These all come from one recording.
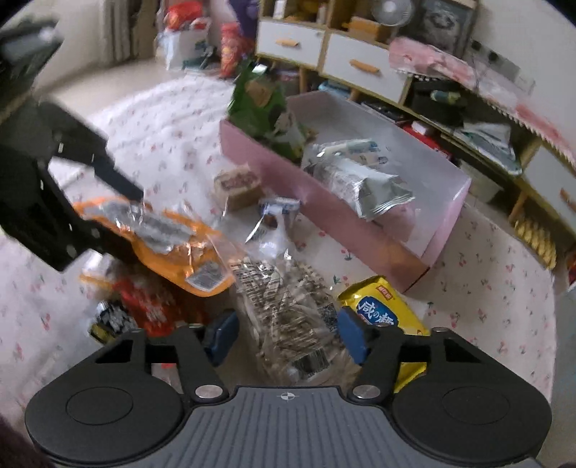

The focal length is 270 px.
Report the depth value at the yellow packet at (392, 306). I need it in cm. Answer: ~18.5 centimetres
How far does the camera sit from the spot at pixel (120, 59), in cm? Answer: ~153.8 centimetres
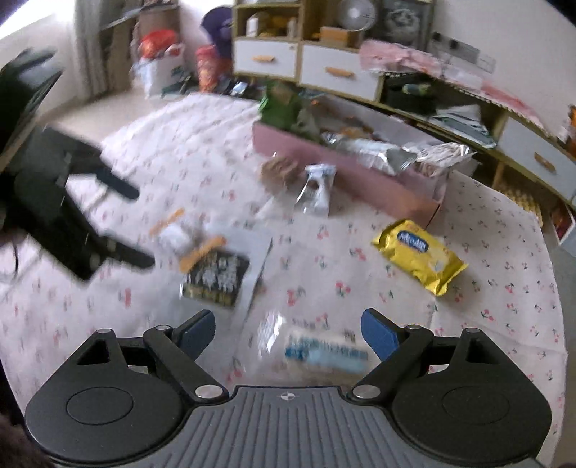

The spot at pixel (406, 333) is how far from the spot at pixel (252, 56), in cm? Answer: ~139.2 centimetres
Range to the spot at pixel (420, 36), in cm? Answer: ~81.8 centimetres
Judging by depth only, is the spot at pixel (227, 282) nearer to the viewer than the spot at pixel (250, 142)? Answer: Yes
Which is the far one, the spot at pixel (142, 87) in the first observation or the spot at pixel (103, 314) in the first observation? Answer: The spot at pixel (142, 87) in the first observation
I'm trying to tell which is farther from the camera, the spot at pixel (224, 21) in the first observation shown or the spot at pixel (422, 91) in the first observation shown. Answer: The spot at pixel (224, 21) in the first observation shown
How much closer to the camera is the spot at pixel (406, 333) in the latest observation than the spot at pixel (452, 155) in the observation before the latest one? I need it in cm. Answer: 75.9 centimetres
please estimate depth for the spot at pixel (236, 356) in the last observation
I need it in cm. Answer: ~17.4 centimetres
